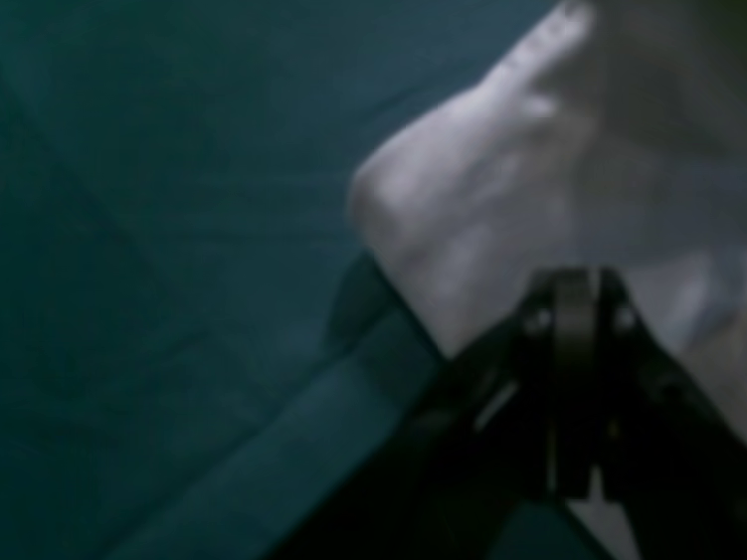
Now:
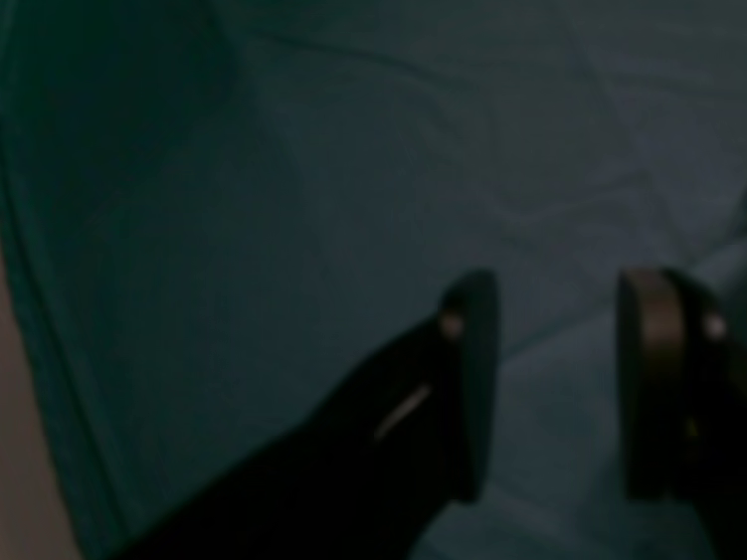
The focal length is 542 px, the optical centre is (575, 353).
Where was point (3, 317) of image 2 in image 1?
out of view
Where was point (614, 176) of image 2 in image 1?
[176, 339]
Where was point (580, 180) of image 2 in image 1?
[139, 350]
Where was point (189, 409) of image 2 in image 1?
out of view
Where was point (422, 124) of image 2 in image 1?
out of view
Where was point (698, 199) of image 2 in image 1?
[270, 345]
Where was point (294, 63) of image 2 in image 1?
out of view
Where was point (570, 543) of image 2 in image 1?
out of view
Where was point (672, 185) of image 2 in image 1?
[240, 336]
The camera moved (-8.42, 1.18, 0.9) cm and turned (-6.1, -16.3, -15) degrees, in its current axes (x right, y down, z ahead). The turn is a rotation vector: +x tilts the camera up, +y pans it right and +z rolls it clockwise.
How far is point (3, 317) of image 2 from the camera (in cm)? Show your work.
Match in image 1: out of view, so can't triangulate
Estimated depth ~ 27.9 cm
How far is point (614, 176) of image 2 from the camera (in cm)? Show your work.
Match in image 1: (176, 339)
Lens distortion: small
With the camera's turn undone = (176, 339) rotated by (6.1, 16.3, 15) degrees = (393, 216)
Shift in x = 393 - 614 = -221 px
Pixels from centre = 393 - 575 = -182 px
Depth = (focal length * move right - pixels from centre * move ahead) / shift = (542 * (-8.42) - (-182) * 0.9) / (-221) = (-4563.64 - (-163.8)) / (-221) = -4399.84 / (-221) = 19.9 cm
